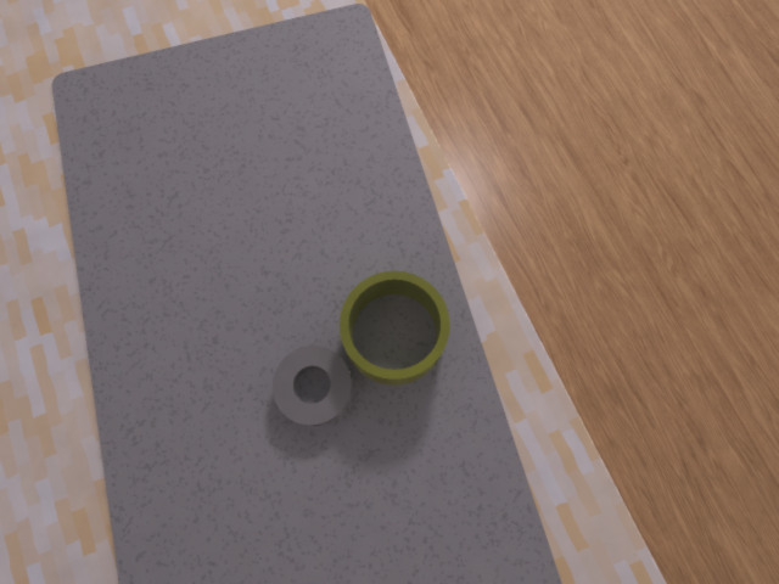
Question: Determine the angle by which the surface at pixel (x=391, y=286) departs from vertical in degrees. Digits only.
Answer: 0

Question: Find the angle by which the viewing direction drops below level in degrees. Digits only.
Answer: 74

